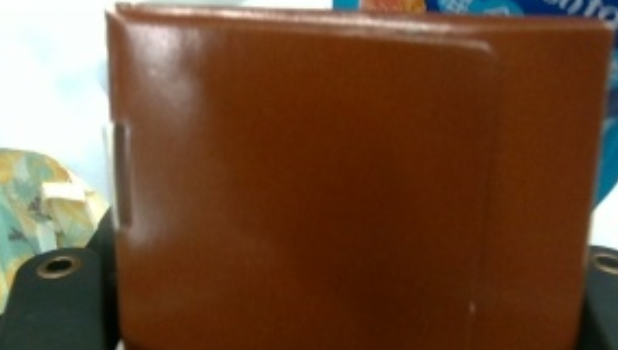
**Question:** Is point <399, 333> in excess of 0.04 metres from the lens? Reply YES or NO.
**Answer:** YES.

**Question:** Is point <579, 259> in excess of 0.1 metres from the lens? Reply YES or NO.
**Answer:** NO.

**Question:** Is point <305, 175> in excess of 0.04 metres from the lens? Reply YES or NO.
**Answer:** YES.

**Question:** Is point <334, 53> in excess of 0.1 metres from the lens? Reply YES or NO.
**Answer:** NO.

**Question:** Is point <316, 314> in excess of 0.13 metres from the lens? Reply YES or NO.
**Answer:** NO.

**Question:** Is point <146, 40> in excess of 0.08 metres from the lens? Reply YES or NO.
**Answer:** NO.

